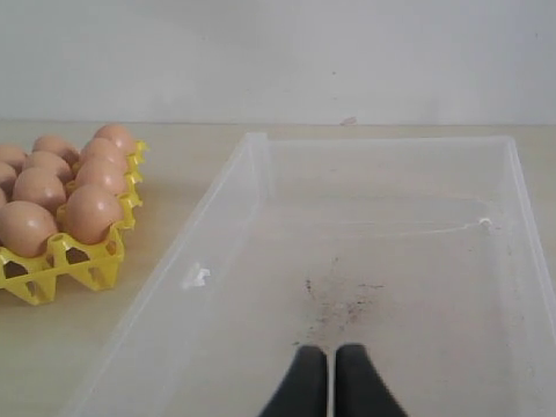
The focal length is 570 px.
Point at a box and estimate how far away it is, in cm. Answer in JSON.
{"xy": [397, 247], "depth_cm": 47.4}
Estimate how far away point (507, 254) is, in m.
0.451
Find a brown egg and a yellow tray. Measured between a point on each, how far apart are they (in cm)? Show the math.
Brown egg: at (93, 209), depth: about 47.0 cm
Yellow tray: at (29, 278), depth: about 44.8 cm
Offset in the image plane: about 6.8 cm
Depth offset = 47.0 - 44.8 = 2.2 cm
Straight-line distance = sqrt(offset in the image plane^2 + depth offset^2) = sqrt(6.8^2 + 2.2^2) = 7.1 cm
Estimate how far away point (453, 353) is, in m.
0.367
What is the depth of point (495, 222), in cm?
49.1
